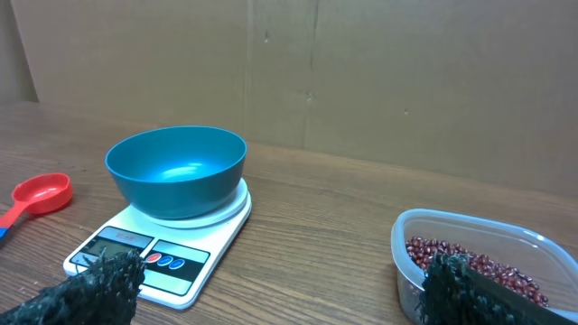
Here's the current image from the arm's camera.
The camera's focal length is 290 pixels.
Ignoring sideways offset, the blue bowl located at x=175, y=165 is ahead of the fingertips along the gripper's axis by three hundred twenty-eight millimetres.
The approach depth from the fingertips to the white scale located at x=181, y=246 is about one hundred eighty-seven millimetres.
